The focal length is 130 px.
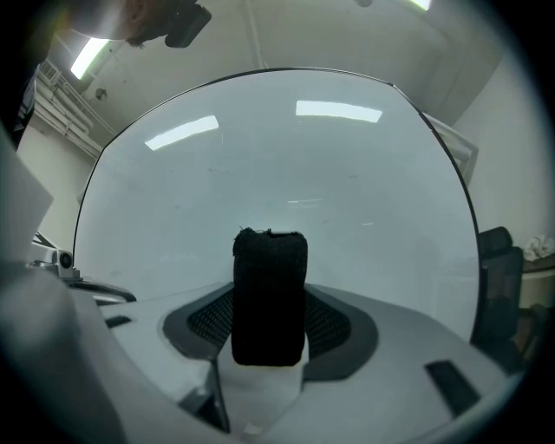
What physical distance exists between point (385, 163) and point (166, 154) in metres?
0.379

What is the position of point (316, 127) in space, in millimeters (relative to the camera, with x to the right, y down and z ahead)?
(66, -151, 180)

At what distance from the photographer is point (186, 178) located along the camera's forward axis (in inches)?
6.70

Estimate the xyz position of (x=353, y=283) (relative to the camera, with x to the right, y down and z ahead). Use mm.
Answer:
(82, 66, 120)

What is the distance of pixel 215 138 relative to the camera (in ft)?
0.618

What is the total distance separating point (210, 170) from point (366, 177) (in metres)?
0.217

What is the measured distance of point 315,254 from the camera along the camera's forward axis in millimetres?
131

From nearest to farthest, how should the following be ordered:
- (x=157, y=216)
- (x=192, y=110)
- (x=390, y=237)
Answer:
(x=390, y=237)
(x=157, y=216)
(x=192, y=110)

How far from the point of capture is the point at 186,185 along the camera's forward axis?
16.6 cm

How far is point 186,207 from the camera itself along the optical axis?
15.6 centimetres

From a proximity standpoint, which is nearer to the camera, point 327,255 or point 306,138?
point 327,255

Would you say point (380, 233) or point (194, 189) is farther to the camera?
point (194, 189)

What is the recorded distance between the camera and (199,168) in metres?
0.172

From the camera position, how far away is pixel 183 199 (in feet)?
0.526

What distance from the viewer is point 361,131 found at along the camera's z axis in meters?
0.175

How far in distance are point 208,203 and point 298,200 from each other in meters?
0.112

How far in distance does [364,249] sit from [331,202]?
6.5 centimetres

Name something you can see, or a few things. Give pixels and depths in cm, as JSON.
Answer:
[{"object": "eraser", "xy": [270, 299], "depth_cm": 8.8}]
